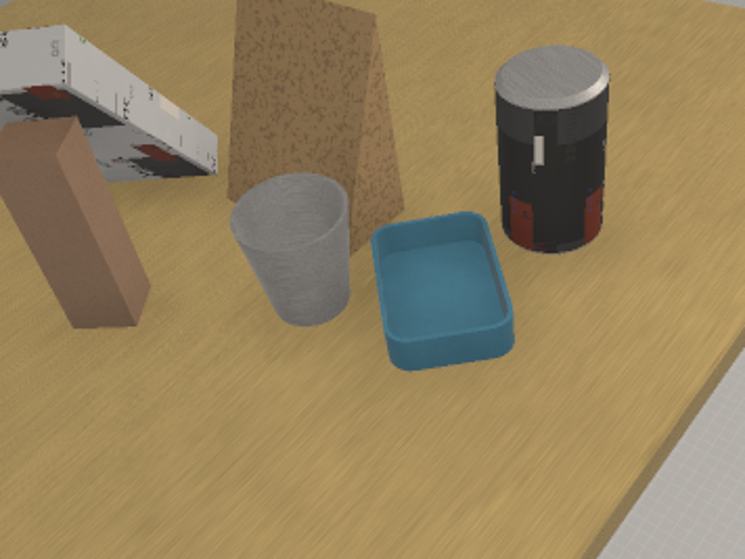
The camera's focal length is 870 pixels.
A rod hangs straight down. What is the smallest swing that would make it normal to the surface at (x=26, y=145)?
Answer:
0 deg.
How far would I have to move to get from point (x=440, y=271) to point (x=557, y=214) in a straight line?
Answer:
8 centimetres.
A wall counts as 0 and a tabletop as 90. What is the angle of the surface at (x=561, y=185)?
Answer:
0 deg.
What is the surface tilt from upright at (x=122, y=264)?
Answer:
0 deg.
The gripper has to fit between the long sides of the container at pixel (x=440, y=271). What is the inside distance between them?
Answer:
7 centimetres.
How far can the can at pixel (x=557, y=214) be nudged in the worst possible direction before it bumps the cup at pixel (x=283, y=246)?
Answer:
10 centimetres.
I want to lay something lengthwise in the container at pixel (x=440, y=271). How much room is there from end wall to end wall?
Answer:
10 centimetres.
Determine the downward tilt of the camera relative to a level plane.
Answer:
44 deg.
